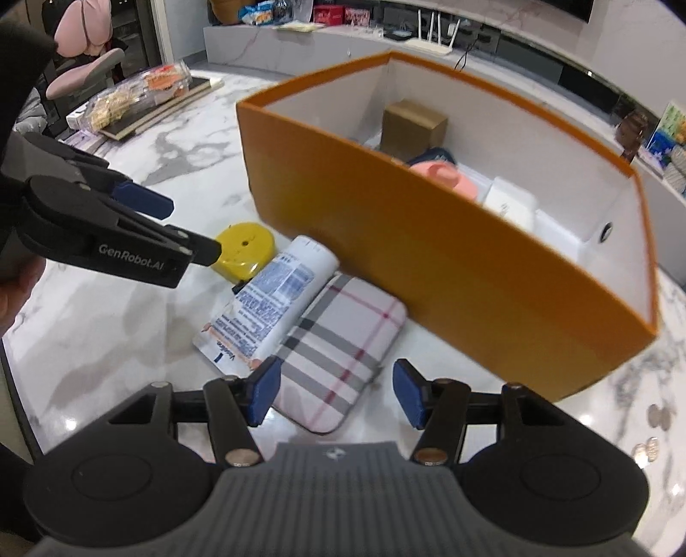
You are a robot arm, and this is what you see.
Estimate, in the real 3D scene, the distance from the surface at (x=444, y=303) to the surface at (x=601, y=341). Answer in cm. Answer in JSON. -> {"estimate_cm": 9.9}
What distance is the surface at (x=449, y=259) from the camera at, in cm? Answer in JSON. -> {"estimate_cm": 16.2}
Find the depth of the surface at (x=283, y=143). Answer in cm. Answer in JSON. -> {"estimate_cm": 18.5}
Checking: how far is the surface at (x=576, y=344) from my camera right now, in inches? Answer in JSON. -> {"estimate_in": 5.3}
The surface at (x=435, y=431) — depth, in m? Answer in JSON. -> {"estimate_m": 0.066}
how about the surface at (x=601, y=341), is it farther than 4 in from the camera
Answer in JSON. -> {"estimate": true}
